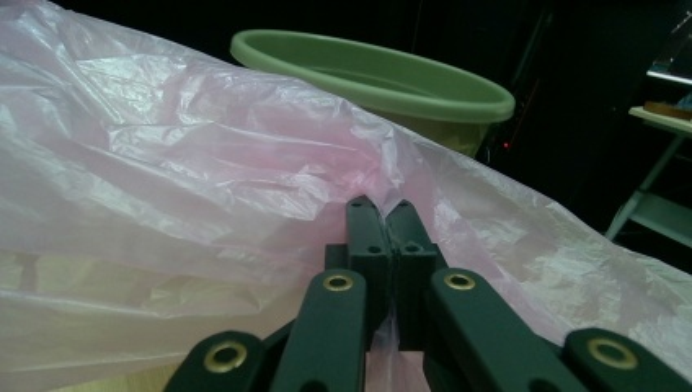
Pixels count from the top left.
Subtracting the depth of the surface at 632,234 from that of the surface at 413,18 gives -0.9 feet.
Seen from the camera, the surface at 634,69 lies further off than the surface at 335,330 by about 4.2 feet.
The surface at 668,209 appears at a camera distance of 4.9 feet.
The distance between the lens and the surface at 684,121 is 3.8 feet.
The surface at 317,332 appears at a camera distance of 0.2 feet.
